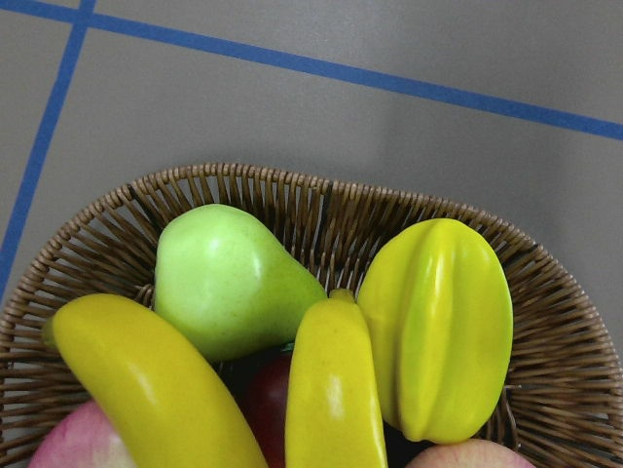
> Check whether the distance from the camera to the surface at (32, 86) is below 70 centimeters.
Yep
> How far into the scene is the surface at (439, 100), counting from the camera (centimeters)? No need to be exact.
Close to 28 centimeters.
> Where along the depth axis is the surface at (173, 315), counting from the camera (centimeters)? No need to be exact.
Close to 20 centimeters.
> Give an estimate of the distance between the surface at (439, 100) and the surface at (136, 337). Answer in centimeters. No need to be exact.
roughly 22 centimeters
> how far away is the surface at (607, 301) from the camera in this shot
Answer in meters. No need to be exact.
Looks like 0.26 meters.
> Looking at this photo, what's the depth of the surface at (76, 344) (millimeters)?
Roughly 177 millimeters.
